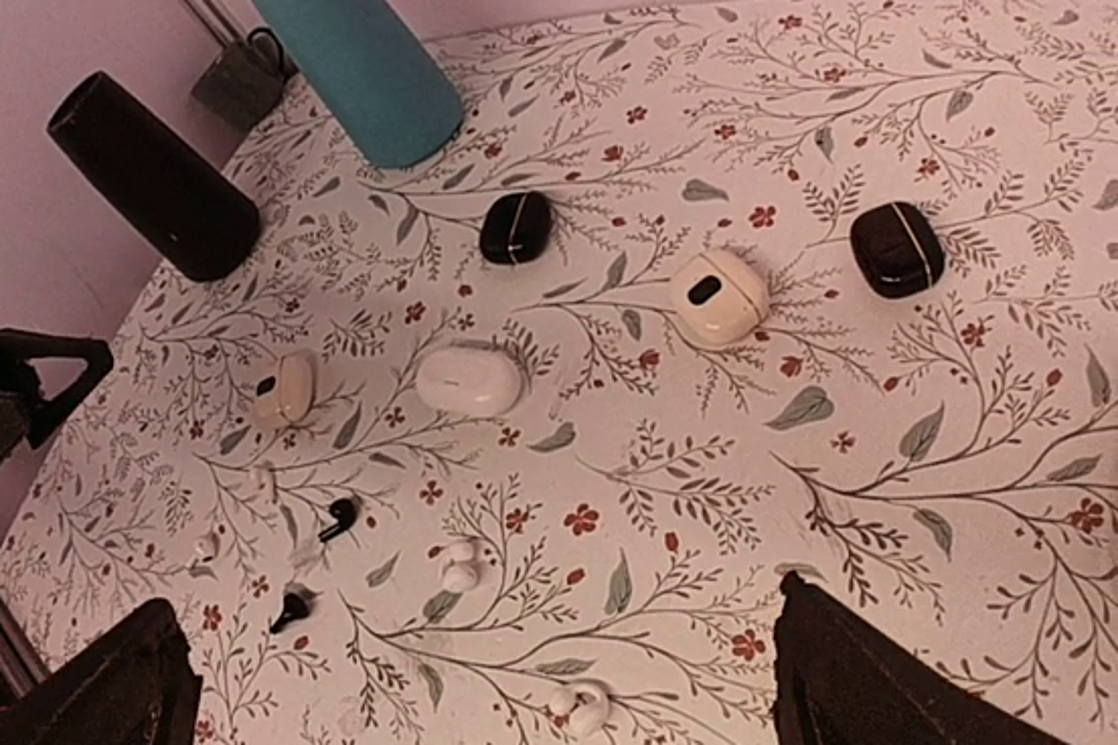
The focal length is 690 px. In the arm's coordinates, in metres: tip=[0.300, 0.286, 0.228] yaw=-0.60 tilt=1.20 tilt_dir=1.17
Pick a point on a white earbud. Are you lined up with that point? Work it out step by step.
White earbud: pixel (580, 701)
Going straight down, the gripper lands at: (721, 712)
Offset right in the image ≈ -0.063 m
Offset up in the image ≈ 0.015 m
Image right, in the arm's axes = (cos(yaw), sin(yaw)) = (cos(-0.60), sin(-0.60)) = (0.825, -0.565)
Image up, in the arm's axes = (-sin(yaw), cos(yaw)) = (0.565, 0.825)
Move = offset right × image right + offset up × image up = -0.063 × (0.825, -0.565) + 0.015 × (0.565, 0.825) = (-0.044, 0.048) m
New position = tip + move = (0.300, 0.286) + (-0.044, 0.048) = (0.256, 0.334) m
Distance to move = √((-0.044)² + 0.048²) = 0.065 m
Lined up (within 0.02 m)? 0.065 ≥ 0.02, so no
